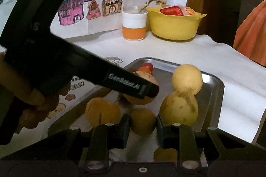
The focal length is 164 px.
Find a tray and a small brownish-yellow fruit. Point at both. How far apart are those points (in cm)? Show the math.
Tray: pixel (217, 85), depth ≈ 30.6 cm
Small brownish-yellow fruit: pixel (142, 123), depth ≈ 13.4 cm
Offset across the image ≈ 15.2 cm
Depth offset = 30.6 - 13.4 = 17.2 cm
Straight-line distance = √(offset across the image² + depth offset²) = √(15.2² + 17.2²) = 23.0 cm
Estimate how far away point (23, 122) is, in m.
0.119
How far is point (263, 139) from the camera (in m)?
0.738
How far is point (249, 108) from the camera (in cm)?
26.1
